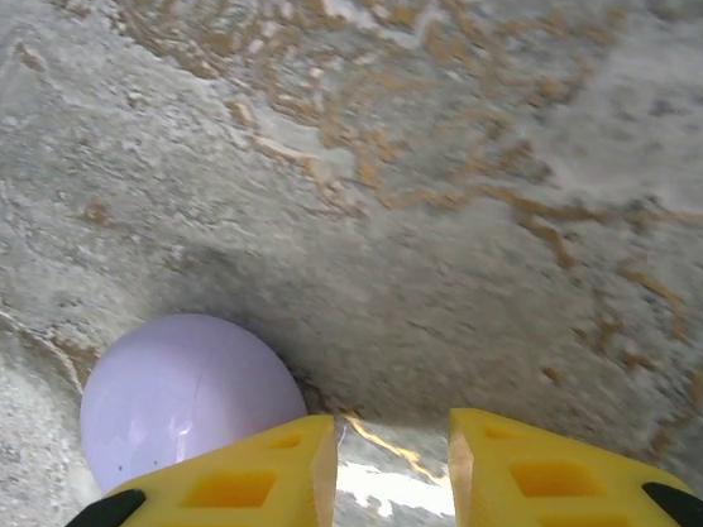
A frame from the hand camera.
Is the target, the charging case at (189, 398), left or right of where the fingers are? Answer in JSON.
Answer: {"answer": "left"}
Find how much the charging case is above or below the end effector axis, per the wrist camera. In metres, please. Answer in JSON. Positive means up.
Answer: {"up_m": 0.010}
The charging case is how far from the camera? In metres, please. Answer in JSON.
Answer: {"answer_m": 0.087}
